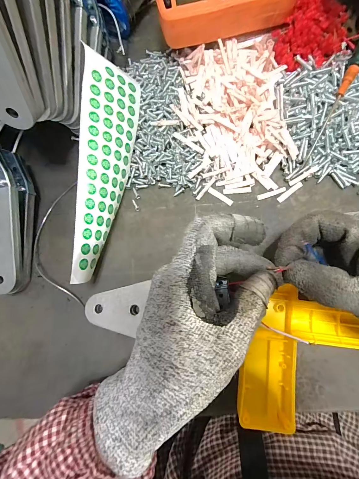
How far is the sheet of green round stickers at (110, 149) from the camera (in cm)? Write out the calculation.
Opposite edges: (89, 46), (77, 285)
Physical size ≈ 22.6 cm
Apparent size = √((89 - 77)² + (285 - 46)²) = 239 px
Focal length ≈ 240 px
Distance = focal length × physical size / apparent size = 240 × 22.6 / 239 = 22.7 cm
